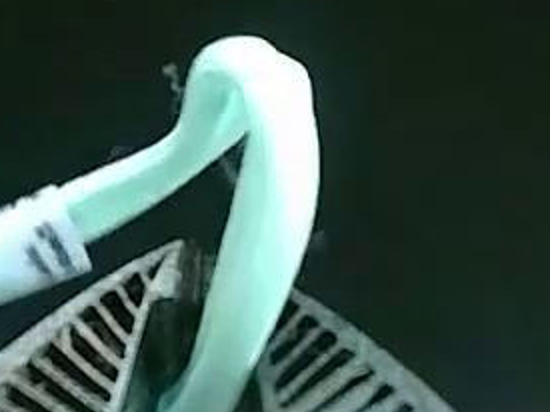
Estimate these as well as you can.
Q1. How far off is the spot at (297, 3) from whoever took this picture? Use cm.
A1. Around 43 centimeters.

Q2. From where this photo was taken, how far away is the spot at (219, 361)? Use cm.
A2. Around 12 centimeters.

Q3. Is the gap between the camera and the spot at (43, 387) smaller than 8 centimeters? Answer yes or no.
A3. No.

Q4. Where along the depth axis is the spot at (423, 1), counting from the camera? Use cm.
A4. Around 43 centimeters.

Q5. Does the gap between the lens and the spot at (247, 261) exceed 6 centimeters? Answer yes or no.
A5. Yes.

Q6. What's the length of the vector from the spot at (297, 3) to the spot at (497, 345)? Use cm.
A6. Around 18 centimeters.

